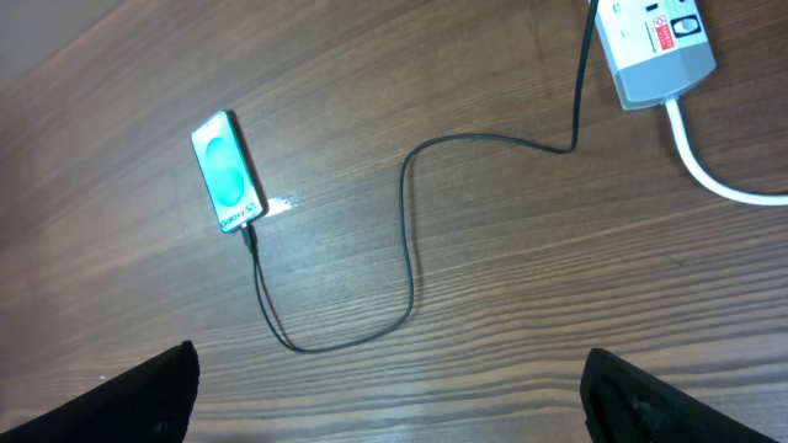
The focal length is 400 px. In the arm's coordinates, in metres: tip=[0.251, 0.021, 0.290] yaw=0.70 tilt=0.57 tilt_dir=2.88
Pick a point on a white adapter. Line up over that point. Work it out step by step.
White adapter: at (653, 31)
Where the gripper would land: (503, 268)
Gap right in the image ≈ 0.119 m
Gap up in the image ≈ 0.193 m
Image right, in the arm's axes = (cos(yaw), sin(yaw)) = (cos(0.70), sin(0.70)) = (0.765, 0.644)
Image up, in the arm's axes = (-sin(yaw), cos(yaw)) = (-0.644, 0.765)
Move = gap right * image right + gap up * image up = 0.119 * (0.765, 0.644) + 0.193 * (-0.644, 0.765) = (-0.033, 0.224) m
Goal = tip + move = (0.251, 0.021) + (-0.033, 0.224) = (0.218, 0.245) m
Distance to move = sqrt((-0.033)^2 + 0.224^2) = 0.226 m
Lined up already (within 0.02 m)? 0.226 >= 0.02, so no
